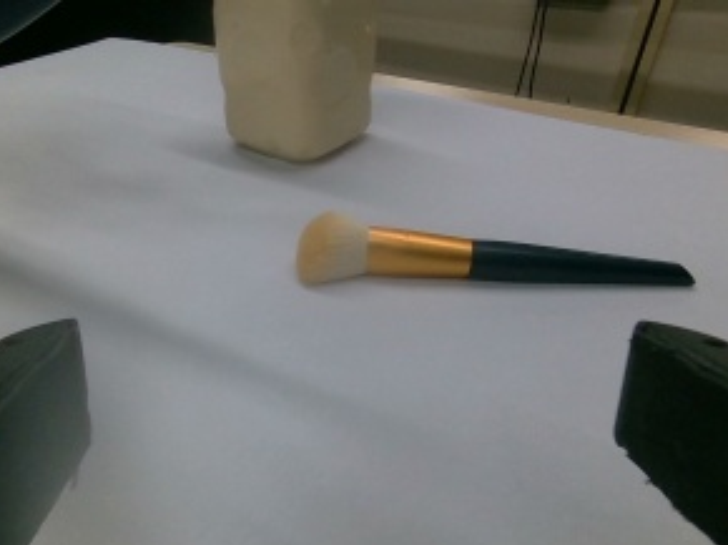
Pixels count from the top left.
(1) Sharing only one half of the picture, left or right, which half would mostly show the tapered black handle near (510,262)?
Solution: Right
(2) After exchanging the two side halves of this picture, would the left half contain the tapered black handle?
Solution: Yes
